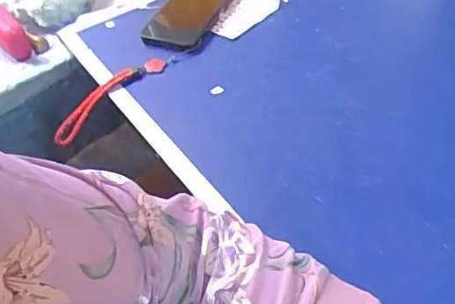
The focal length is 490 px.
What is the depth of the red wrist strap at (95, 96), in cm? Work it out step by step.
Edges: (53, 140), (159, 58)
Real size ≈ 16.0 cm
Size in pixels = √((159 − 53)² + (140 − 58)²) = 134 px
Distance from the camera = focal length × real size / size in pixels = 490 × 16.0 / 134 = 58.5 cm
